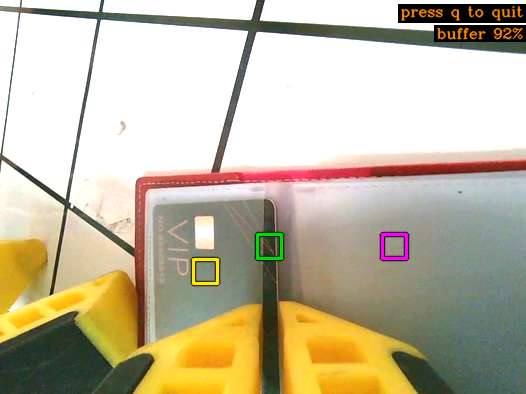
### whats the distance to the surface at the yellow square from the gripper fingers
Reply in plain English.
About 29 millimetres.

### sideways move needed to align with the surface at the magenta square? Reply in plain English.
About 32 millimetres to the right.

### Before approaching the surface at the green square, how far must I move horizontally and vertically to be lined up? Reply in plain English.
Adjust 0 millimetres to the left and 16 millimetres up.

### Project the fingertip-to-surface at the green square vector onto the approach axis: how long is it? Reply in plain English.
The surface at the green square is 14 millimetres ahead.

